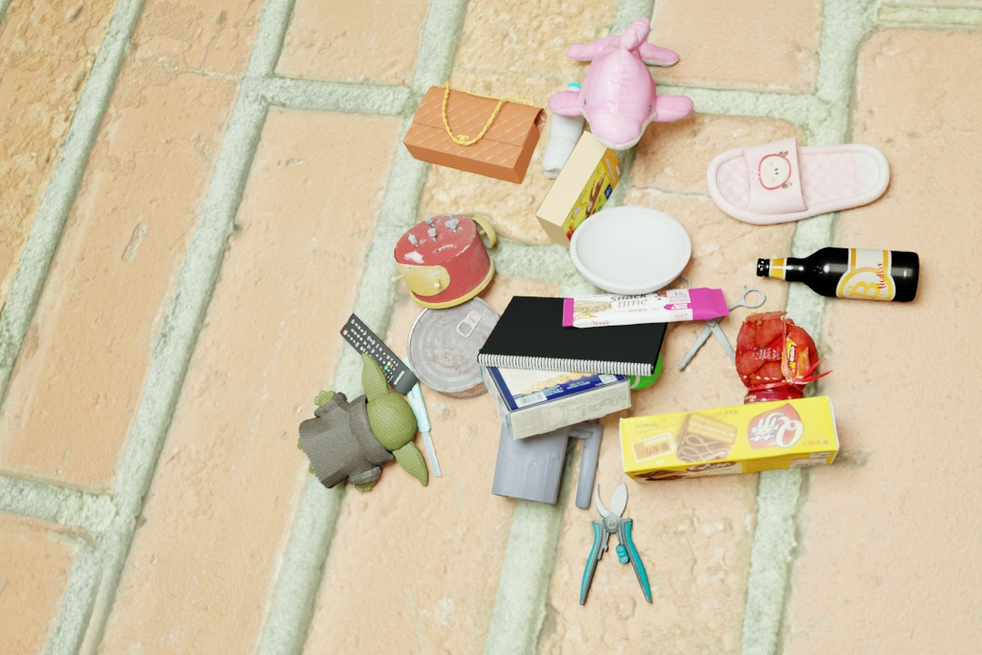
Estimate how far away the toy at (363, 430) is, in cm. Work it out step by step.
Opposite edges: (363, 354), (363, 491)
True size ≈ 17.2 cm
Size in the image = 491 - 354 = 137 px
Focal length ≈ 830 px
Distance from the camera = focal length * true size / size in the image = 830 * 17.2 / 137 = 104.2 cm
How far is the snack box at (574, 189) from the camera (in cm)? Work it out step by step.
Opposite edges: (607, 147), (552, 241)
True size ≈ 14.1 cm
Size in the image = sqrt((607 - 552)^2 + (241 - 147)^2) = 109 px
Distance from the camera = focal length * true size / size in the image = 830 * 14.1 / 109 = 107.4 cm
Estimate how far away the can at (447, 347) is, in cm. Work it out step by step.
Opposite edges: (474, 297), (474, 396)
True size ≈ 12.8 cm
Size in the image = 396 - 297 = 99 px
Distance from the camera = focal length * true size / size in the image = 830 * 12.8 / 99 = 107.3 cm
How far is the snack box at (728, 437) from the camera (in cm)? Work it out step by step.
Opposite edges: (621, 453), (836, 429)
True size ≈ 24.3 cm
Size in the image = sqrt((836 - 621)^2 + (453 - 429)^2) = 216 px
Distance from the camera = focal length * true size / size in the image = 830 * 24.3 / 216 = 93.4 cm
